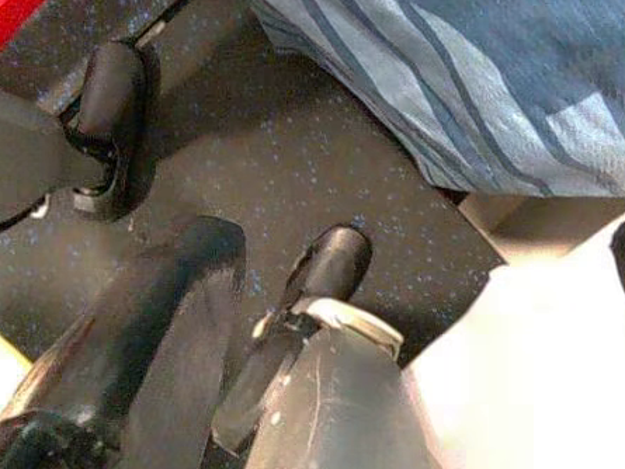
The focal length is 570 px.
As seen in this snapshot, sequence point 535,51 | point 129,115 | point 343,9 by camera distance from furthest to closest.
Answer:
point 129,115 → point 343,9 → point 535,51

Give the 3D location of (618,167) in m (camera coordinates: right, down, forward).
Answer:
(0.143, -0.031, 0.254)

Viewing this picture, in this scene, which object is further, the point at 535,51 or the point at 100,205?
the point at 100,205

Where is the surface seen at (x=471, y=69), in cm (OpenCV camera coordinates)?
(7.4, -7.7, 25.6)

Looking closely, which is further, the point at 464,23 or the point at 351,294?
the point at 351,294

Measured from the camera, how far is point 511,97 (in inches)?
9.70

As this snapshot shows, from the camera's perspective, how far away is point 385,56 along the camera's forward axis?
33.0cm

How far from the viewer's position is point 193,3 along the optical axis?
0.613 m

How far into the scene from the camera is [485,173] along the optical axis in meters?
0.365

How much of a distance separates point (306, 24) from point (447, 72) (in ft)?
0.365

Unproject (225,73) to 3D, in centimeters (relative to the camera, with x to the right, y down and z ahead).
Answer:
(-9.5, -17.7, 62.3)

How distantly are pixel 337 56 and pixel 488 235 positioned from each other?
17.90 inches

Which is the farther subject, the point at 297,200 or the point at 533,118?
the point at 297,200

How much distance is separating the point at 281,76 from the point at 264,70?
2.0 cm

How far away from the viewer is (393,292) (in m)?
0.656

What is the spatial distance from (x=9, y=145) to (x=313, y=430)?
30.7 cm

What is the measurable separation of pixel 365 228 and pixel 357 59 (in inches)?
12.34

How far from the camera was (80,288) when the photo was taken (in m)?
0.693

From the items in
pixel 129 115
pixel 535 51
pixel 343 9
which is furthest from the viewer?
pixel 129 115

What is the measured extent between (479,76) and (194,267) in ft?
0.703

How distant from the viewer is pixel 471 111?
0.292 m

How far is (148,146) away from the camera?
0.653m

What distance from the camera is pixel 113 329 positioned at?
65 mm
